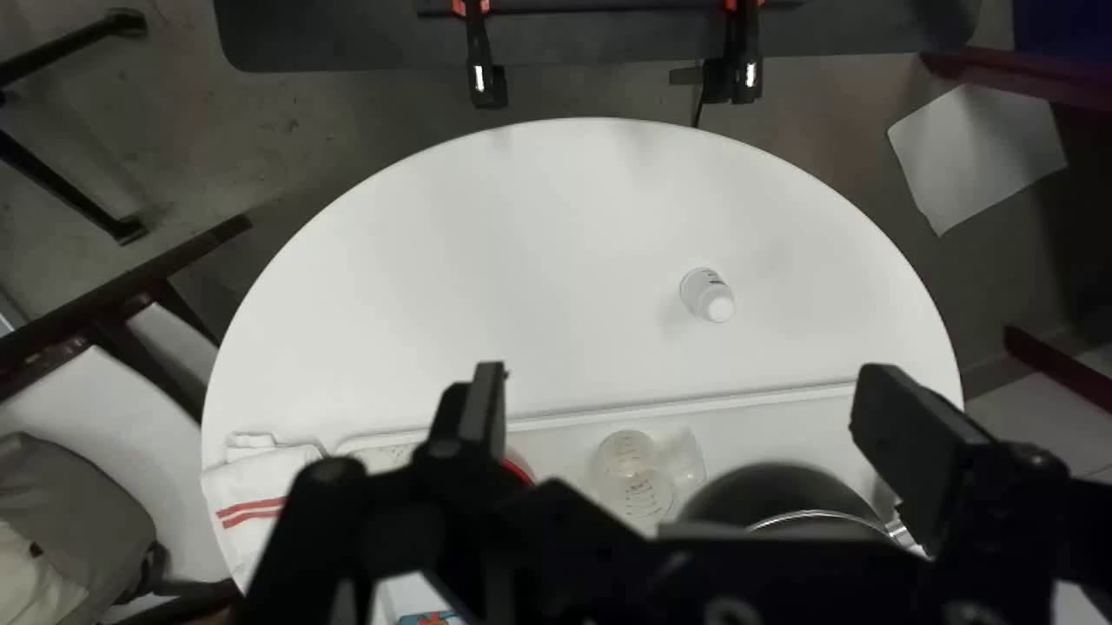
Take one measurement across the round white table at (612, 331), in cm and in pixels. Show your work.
Real size ≈ 78.7 cm
Endpoints: (212, 373), (930, 298)
Apparent size = sqrt((930 - 212)^2 + (373 - 298)^2) = 722 px
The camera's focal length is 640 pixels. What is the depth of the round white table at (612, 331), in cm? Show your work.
Depth = focal length * real size / apparent size = 640 * 78.7 / 722 = 69.8 cm
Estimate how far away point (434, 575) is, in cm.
11.6
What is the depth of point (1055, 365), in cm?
150.7
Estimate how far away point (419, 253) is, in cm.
66.1
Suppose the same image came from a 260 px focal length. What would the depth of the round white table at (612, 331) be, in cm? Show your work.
Depth = focal length * real size / apparent size = 260 * 78.7 / 722 = 28.3 cm
